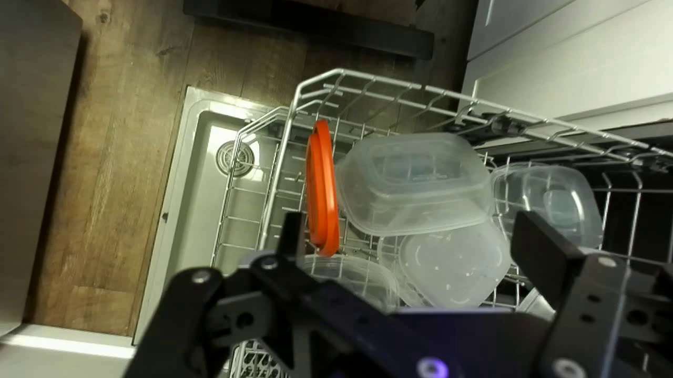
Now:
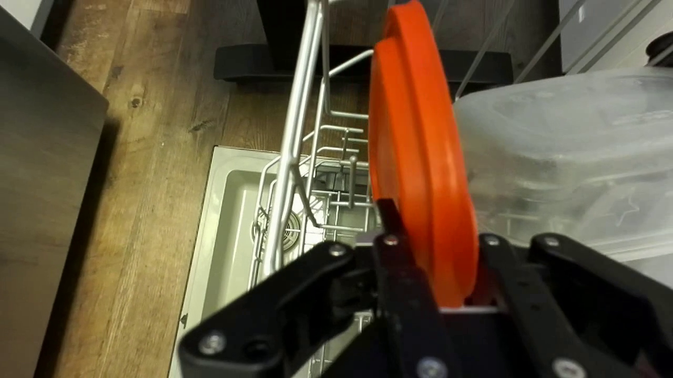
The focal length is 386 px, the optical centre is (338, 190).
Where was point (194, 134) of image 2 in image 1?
[161, 58]
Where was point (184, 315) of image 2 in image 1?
[164, 213]
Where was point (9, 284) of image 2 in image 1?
[19, 179]
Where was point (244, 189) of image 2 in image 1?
[212, 125]
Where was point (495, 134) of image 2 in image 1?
[365, 175]
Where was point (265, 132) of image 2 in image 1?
[225, 65]
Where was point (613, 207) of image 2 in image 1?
[402, 215]
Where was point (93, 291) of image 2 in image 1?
[75, 183]
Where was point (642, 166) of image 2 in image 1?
[415, 202]
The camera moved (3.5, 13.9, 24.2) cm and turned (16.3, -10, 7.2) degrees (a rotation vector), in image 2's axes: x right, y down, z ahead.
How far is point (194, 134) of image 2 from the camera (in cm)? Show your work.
Same point in image 1: (161, 58)
Lens distortion: small
Corrected for the turn = (161, 58) rotated by (-16.3, 10, -7.2) degrees = (236, 193)
Disparity in y = 193 − 134 = 59 px
Pixels from centre = 193 − 190 = 3 px
Depth = (focal length × move down − pixels from centre × move ahead) / disparity = (386 × 13.9 − 3 × 24.2) / 59 = (5365.4 − 72.6) / 59 = 5292.8 / 59 = 89.7 cm
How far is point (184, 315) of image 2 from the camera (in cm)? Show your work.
Same point in image 1: (164, 213)
Lens distortion: small
Corrected for the turn = (164, 213) rotated by (-16.3, 10, -7.2) degrees = (243, 341)
Disparity in x = 243 − 184 = 59 px
Pixels from centre = 243 − 338 = -95 px
Depth = (focal length × move right − pixels from centre × move ahead) / disparity = (386 × 3.5 − (-95) × 24.2) / 59 = (1351 − (-2299)) / 59 = 3650 / 59 = 61.9 cm
